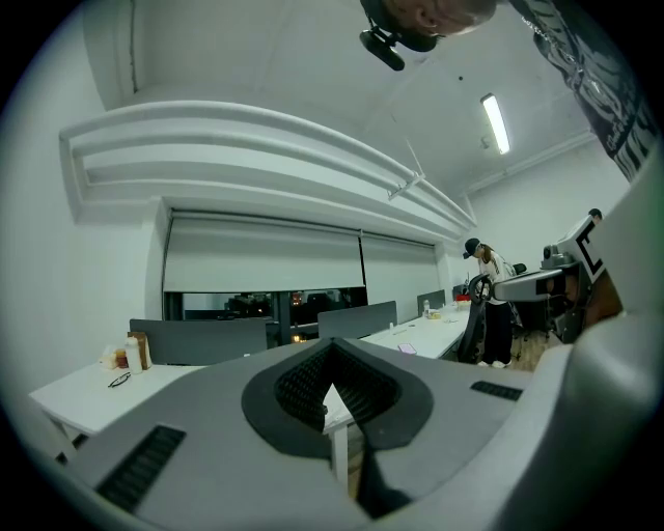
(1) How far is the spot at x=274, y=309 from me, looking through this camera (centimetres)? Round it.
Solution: It's about 118 cm away.
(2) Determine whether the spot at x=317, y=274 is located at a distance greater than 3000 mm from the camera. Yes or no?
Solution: No.
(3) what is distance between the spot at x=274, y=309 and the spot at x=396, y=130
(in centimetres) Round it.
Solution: The distance is about 268 cm.
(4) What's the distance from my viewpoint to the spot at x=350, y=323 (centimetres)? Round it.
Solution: Estimated at 109 cm.
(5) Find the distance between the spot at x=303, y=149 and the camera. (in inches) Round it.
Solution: 34 in, roughly.
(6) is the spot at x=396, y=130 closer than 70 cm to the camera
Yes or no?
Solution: No.
